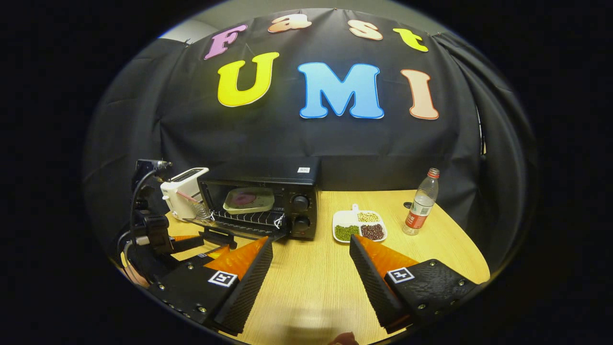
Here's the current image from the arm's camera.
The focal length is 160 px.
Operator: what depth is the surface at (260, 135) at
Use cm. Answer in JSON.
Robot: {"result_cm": 55.8}
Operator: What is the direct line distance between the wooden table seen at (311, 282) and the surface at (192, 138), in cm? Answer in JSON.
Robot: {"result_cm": 83.1}
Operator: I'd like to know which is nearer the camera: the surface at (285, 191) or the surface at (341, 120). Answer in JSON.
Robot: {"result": "surface at (285, 191)"}
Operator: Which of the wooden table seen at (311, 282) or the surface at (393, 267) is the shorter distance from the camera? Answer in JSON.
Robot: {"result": "surface at (393, 267)"}
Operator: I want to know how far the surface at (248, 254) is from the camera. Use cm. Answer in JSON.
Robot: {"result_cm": 10.2}
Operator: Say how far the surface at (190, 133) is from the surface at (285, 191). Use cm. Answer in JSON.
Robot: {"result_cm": 67.8}
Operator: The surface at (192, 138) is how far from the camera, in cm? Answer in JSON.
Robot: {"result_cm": 59.2}
